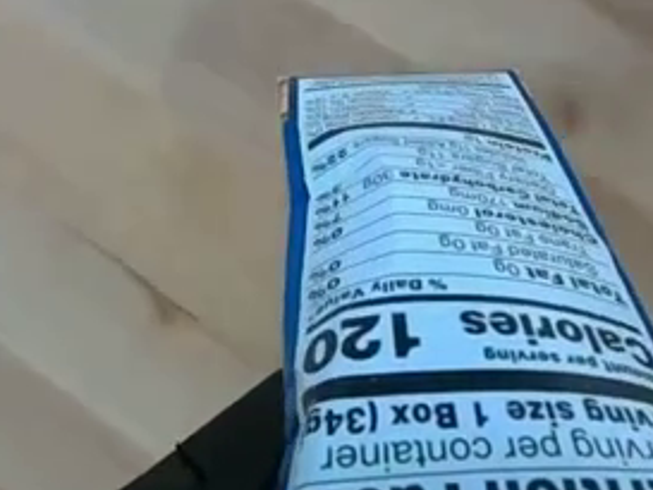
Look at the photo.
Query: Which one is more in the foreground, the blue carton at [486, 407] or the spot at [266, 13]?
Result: the blue carton at [486, 407]
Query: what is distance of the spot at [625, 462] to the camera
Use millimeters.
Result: 60 mm
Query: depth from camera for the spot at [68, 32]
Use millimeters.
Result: 215 mm
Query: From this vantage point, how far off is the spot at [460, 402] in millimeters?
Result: 64 mm
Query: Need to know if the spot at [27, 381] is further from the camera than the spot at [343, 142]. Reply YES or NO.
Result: YES
